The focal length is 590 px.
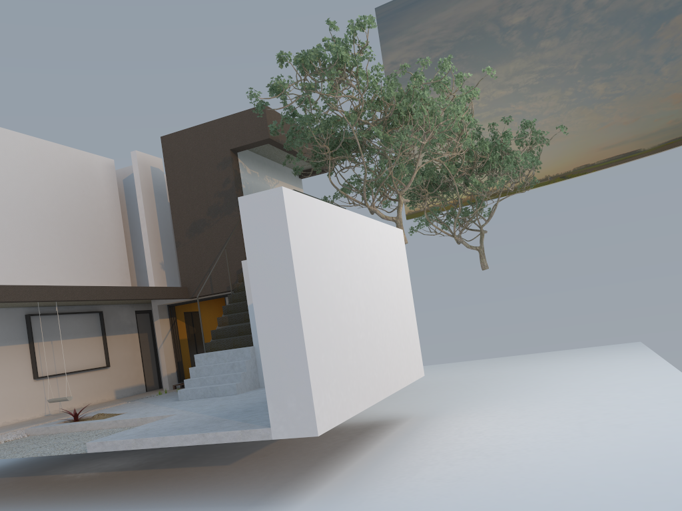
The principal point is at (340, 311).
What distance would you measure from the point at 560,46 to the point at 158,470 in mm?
19354

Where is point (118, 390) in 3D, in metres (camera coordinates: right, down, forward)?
(-5.14, 1.83, 13.56)

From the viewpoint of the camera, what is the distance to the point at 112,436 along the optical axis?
262 inches

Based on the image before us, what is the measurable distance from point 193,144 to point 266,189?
1957 mm

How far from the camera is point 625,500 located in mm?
4460

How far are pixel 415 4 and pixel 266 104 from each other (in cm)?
1715

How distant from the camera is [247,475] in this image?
23.3 ft

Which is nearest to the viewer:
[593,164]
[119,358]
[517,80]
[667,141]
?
[119,358]

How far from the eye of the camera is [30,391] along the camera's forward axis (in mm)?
11418

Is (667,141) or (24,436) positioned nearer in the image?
(24,436)

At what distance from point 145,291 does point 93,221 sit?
9.50 feet

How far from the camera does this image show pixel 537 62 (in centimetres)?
2078

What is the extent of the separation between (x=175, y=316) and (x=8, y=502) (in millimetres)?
7384

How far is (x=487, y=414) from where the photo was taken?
8767 mm

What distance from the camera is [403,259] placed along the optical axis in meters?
9.22

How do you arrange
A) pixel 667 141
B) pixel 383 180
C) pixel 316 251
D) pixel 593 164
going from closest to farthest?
pixel 316 251
pixel 383 180
pixel 667 141
pixel 593 164

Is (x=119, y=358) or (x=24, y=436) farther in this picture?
(x=119, y=358)

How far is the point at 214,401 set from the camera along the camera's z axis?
8.99m

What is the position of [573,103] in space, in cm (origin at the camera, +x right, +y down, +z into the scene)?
(794, -709, 2007)

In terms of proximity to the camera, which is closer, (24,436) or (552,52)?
(24,436)

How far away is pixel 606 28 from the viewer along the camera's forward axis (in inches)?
752

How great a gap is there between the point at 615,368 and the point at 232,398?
24.5 feet

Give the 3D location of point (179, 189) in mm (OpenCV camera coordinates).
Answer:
(-3653, -2741, 13300)
